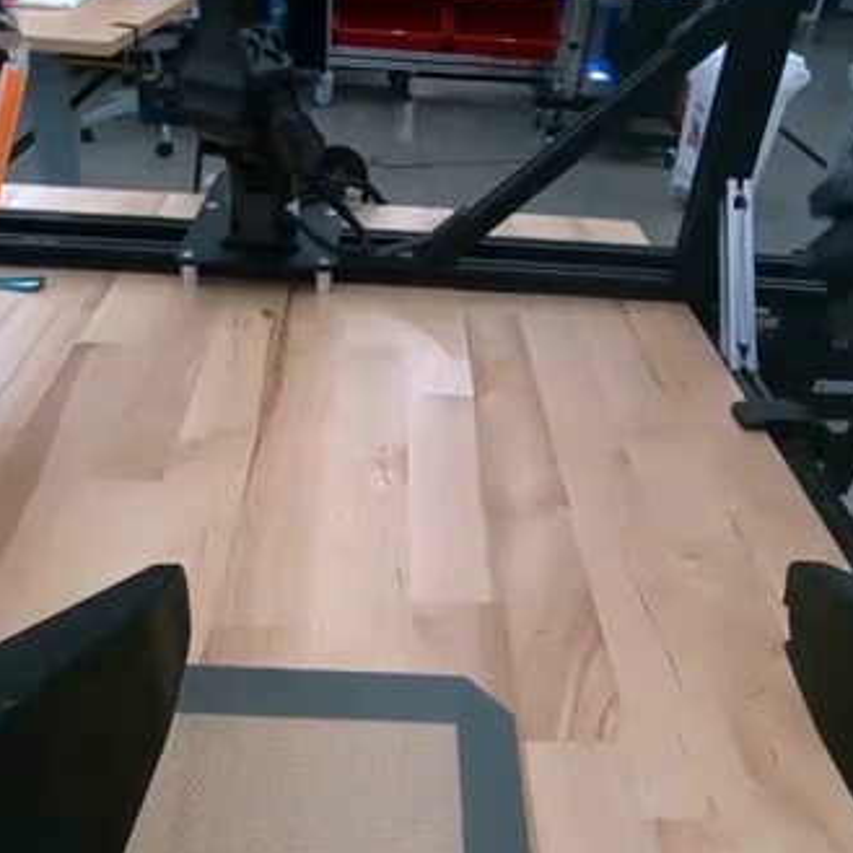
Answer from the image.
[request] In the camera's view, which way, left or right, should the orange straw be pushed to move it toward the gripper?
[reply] Right
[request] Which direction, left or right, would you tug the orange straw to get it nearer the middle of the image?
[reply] Right
